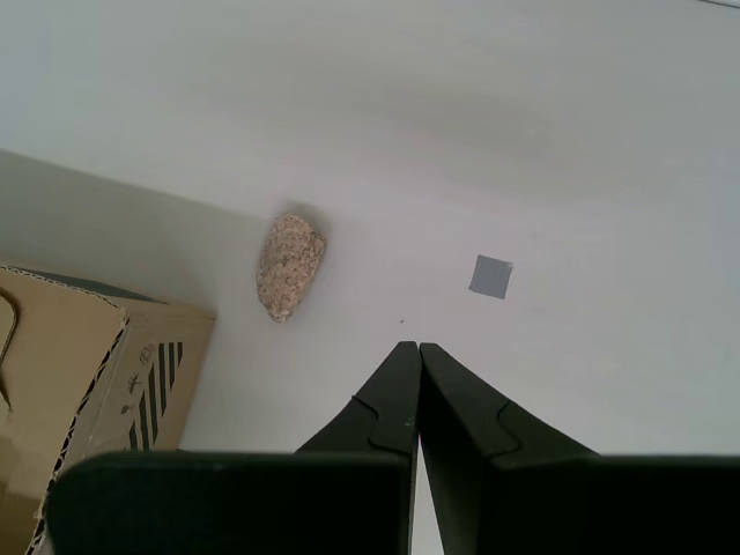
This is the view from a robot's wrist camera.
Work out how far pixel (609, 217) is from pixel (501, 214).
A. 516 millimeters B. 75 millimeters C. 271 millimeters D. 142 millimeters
B.

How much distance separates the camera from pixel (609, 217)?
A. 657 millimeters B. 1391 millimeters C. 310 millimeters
C.

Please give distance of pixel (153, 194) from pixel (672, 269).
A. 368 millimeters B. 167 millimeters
A.

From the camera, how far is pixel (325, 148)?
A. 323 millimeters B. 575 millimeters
A.

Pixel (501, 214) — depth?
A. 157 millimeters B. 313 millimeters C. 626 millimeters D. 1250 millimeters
B.

